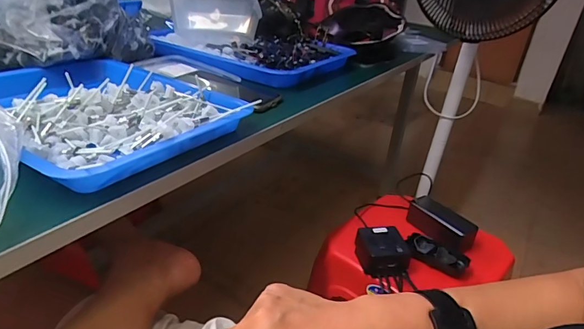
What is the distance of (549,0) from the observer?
2.398ft

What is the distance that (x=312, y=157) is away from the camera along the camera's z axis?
1.701 metres

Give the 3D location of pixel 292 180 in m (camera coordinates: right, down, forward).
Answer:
(0.004, 0.069, 1.680)

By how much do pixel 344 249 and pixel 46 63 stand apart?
548 mm

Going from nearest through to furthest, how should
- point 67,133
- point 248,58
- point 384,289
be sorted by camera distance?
point 67,133 < point 384,289 < point 248,58

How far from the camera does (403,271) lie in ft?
2.148

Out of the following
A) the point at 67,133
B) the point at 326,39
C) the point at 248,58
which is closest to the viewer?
the point at 67,133

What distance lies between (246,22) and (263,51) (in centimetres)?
10.5

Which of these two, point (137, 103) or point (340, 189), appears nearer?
point (137, 103)

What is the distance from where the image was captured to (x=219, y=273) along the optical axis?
4.231 ft

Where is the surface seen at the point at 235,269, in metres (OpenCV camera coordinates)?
(-0.184, 0.342, 1.316)

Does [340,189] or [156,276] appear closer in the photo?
[156,276]

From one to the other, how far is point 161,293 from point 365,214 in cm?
45.7

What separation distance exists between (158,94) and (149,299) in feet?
0.891

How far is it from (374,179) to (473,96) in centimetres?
98.4

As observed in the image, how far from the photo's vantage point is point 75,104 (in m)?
0.470

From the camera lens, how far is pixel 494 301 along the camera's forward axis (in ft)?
1.063

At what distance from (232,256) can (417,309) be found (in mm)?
1081

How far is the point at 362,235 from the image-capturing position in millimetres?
698

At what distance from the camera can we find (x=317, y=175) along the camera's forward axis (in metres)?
1.707

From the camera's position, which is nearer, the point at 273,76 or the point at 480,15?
the point at 273,76

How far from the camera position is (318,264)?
2.508 ft

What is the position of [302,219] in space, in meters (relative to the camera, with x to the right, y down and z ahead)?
(0.045, 0.229, 1.684)
